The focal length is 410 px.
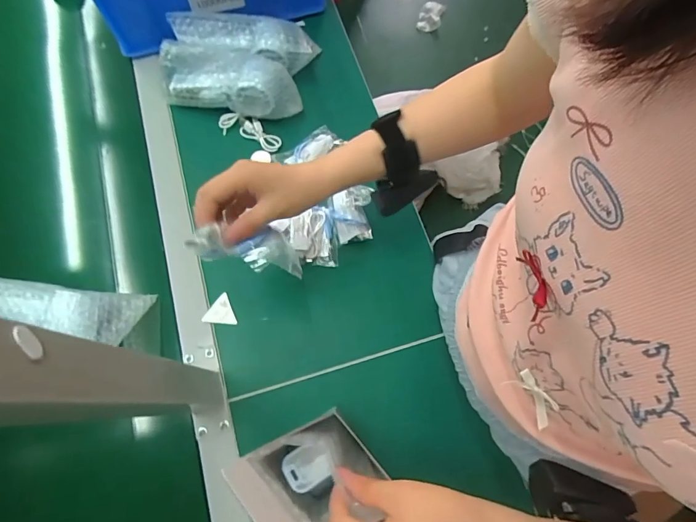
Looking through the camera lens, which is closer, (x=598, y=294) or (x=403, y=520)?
(x=598, y=294)

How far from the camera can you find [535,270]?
0.232 meters

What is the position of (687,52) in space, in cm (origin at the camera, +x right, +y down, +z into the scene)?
(11.4, -7.0, 13.6)

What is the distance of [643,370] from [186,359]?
1.474 feet

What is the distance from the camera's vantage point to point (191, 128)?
25.72 inches

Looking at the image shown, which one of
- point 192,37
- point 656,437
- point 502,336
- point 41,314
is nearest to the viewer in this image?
point 656,437

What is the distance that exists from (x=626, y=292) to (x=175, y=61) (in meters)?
0.597

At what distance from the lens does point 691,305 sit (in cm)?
15.9

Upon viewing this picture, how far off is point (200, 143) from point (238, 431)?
46.5 centimetres

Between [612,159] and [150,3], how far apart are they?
638 mm

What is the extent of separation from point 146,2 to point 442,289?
562 millimetres

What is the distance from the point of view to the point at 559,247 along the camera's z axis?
0.694ft

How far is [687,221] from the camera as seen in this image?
157mm

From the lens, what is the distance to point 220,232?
1.140ft

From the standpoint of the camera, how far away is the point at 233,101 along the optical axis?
0.561 meters

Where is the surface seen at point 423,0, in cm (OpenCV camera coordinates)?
(35.8, -123.7, 192.7)

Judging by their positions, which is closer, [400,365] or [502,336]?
[502,336]

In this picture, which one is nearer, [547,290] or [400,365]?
[547,290]

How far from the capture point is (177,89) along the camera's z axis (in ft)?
1.881

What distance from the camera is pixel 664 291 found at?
16.8 centimetres

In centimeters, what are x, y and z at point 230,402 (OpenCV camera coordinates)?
(-13.8, 16.5, 47.6)

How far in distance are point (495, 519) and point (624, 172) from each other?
0.729ft

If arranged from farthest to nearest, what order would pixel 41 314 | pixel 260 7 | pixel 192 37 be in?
pixel 260 7, pixel 192 37, pixel 41 314
